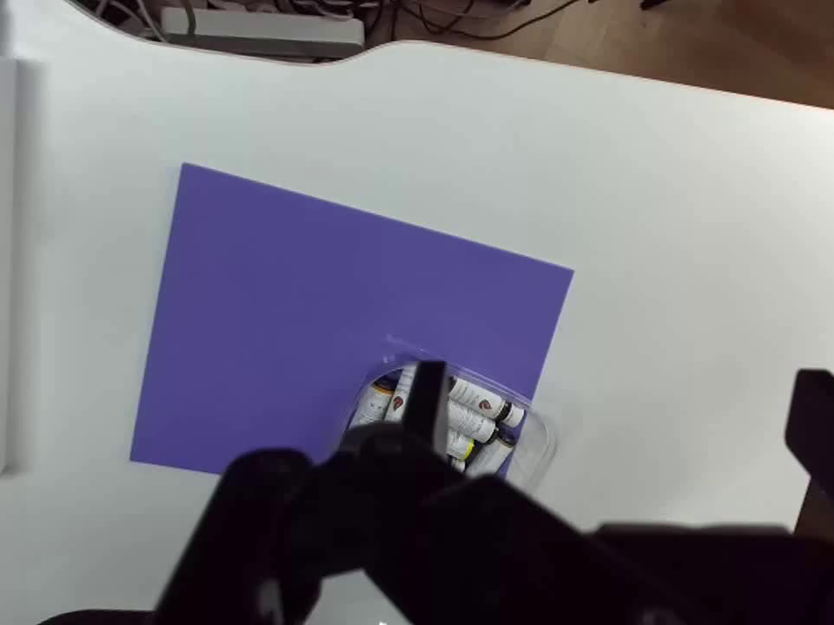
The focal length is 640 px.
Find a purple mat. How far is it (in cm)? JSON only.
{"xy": [307, 304], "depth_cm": 52.7}
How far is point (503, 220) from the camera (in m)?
0.540
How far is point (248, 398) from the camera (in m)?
0.541
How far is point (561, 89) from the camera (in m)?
0.517
